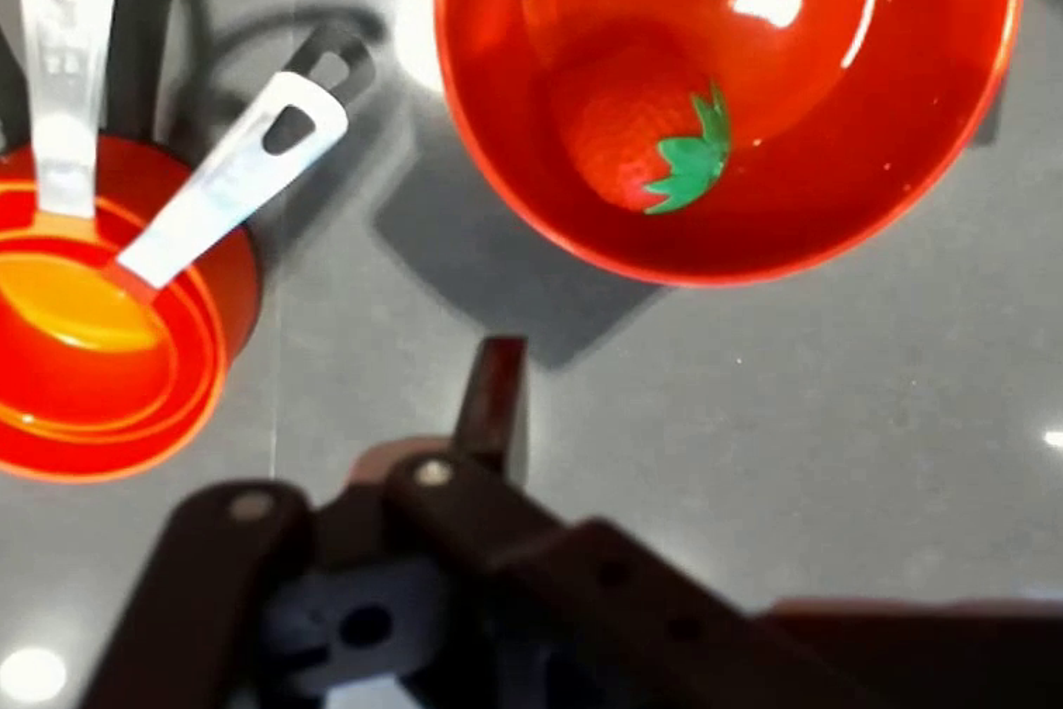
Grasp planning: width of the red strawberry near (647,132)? I'd estimate 4.1 cm.
